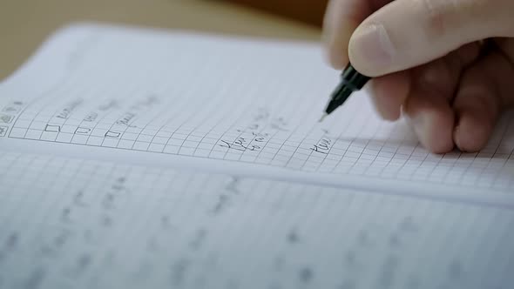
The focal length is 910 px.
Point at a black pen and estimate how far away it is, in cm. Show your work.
Position in the image: (345, 89)
Edges: (320, 121), (358, 72)
Span in pixels = sqrt((358 - 320)^2 + (121 - 72)^2) = 62 px
True span: about 2.1 cm
Depth = focal length * true span / span in pixels = 910 * 2.1 / 62 = 30.8 cm
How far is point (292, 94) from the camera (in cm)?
34.2
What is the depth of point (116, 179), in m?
0.265
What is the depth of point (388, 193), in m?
0.261
